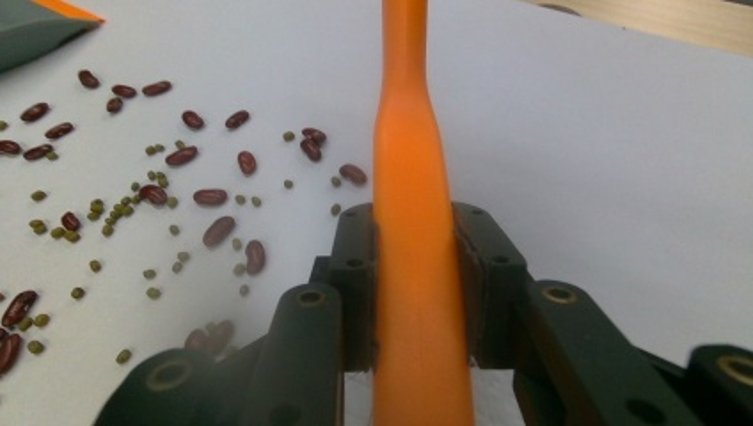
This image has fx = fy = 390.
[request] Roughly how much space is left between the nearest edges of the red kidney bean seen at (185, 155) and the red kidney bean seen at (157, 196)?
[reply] About 1.6 centimetres.
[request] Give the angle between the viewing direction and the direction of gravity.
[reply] About 32 deg.
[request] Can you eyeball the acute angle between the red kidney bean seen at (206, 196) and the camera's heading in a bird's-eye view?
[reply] About 87 deg.
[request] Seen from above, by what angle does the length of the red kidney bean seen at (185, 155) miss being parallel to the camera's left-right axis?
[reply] About 31 deg.
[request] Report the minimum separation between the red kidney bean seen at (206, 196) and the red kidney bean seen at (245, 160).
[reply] About 1.4 centimetres.
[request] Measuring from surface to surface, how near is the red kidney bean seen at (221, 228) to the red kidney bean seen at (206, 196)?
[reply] About 1.1 centimetres.
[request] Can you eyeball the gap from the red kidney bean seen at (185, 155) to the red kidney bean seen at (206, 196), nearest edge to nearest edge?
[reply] About 2.5 centimetres.
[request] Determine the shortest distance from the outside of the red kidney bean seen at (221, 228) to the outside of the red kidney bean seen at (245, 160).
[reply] About 2.7 centimetres.
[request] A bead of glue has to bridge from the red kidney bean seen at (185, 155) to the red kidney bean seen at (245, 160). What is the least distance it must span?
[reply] About 2.5 centimetres.
